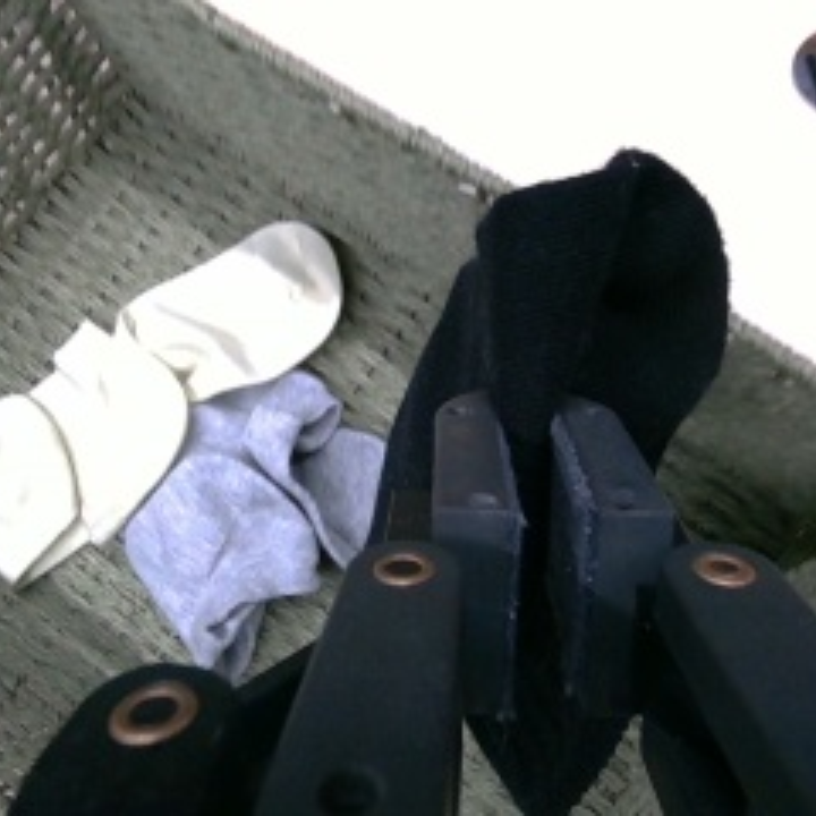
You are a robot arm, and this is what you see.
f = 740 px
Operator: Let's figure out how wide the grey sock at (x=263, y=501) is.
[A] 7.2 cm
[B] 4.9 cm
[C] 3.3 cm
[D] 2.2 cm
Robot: A
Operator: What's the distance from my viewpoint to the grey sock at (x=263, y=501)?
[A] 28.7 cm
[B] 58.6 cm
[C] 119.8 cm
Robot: A
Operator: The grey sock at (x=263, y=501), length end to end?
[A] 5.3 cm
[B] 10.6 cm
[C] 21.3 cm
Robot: B
